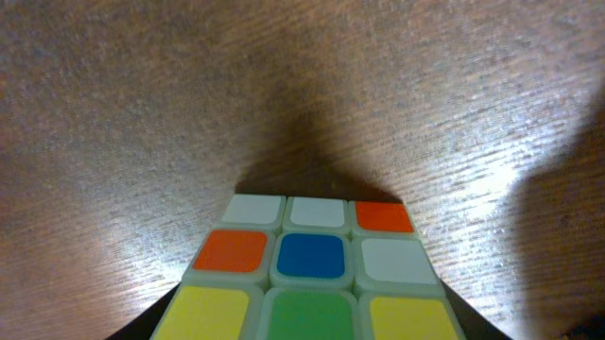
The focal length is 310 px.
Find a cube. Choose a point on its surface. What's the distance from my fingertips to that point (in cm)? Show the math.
Where the fingertips would meet: pixel (299, 281), depth ≈ 9.5 cm
Cube: pixel (312, 263), depth ≈ 7.0 cm
Ahead = object depth − fingertip depth = 7.0 − 9.5 = -2.5 cm
Right of the fingertips ≈ 0.3 cm
Down from the fingertips ≈ -1.3 cm
Total distance = √(ahead² + right² + down²) = √((-2.5)² + 0.3² + (-1.3)²) = 2.8 cm
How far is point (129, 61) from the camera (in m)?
0.085
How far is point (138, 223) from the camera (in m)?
0.110
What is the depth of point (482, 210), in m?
0.095
